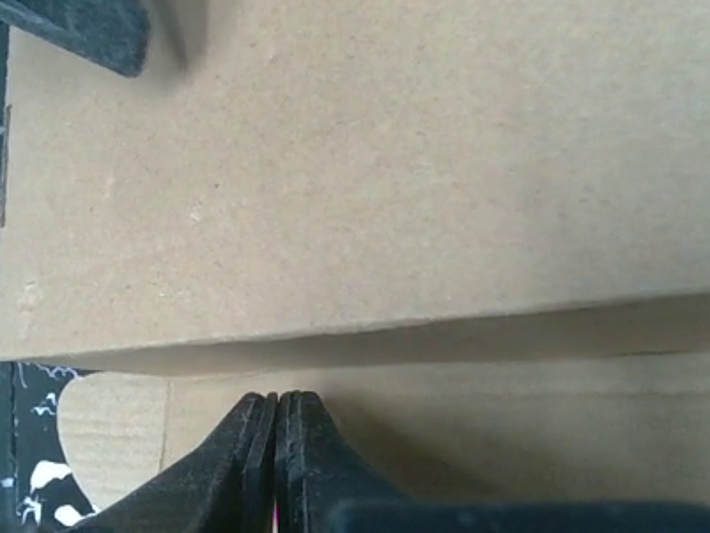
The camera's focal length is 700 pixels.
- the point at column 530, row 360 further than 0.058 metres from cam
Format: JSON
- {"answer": true}
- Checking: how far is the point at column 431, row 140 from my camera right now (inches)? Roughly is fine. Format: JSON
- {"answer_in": 4}
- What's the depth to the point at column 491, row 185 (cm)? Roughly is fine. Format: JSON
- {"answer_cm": 8}
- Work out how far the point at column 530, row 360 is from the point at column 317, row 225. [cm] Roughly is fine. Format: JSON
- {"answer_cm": 5}
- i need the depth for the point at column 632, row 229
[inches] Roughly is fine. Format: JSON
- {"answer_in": 3}
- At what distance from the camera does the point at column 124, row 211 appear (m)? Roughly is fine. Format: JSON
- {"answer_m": 0.13}
